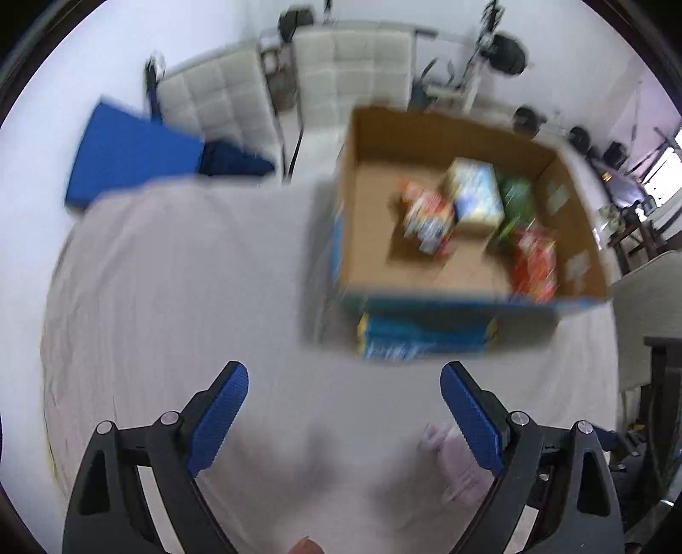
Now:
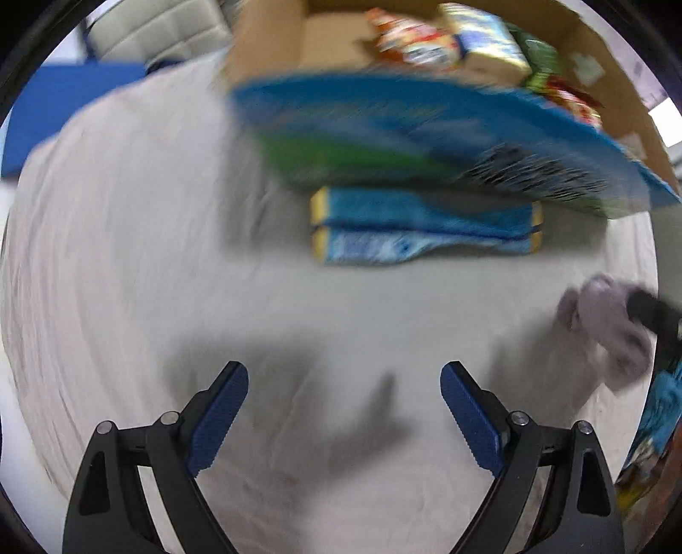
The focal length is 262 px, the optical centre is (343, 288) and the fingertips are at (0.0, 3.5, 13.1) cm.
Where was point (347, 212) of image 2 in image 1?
[377, 328]
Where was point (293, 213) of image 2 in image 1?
[351, 325]
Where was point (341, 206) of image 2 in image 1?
[374, 324]
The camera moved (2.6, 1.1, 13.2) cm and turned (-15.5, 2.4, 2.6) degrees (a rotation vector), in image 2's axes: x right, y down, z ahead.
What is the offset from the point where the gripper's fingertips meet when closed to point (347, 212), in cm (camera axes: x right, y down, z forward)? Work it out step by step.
In image 1: (377, 328)
Lens distortion: too large to triangulate
Estimated depth: about 15.4 cm
Right of the camera = (x - centre x) * depth / focal length = (347 - 343) * 15.4 / 262 = 0.2 cm
Down from the camera = (y - centre y) * depth / focal length = (212 - 288) * 15.4 / 262 = -4.5 cm
From the fingertips = (right, down, depth) - fingertips = (0.2, -4.5, 15.4) - (0.0, 3.5, 13.1) = (0.2, -8.0, 2.3) cm
Would the fingertips close on that exact spot? no
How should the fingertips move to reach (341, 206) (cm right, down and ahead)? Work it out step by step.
In image 1: (374, 324)
Lens distortion: too large to triangulate
Estimated depth: about 15.4 cm
Right of the camera: about -0.1 cm
Down from the camera: about -5.0 cm
From the fingertips = (right, down, depth) - fingertips = (-0.1, -5.0, 15.4) - (0.0, 3.5, 13.1) = (-0.1, -8.5, 2.3) cm
Would the fingertips close on that exact spot? no
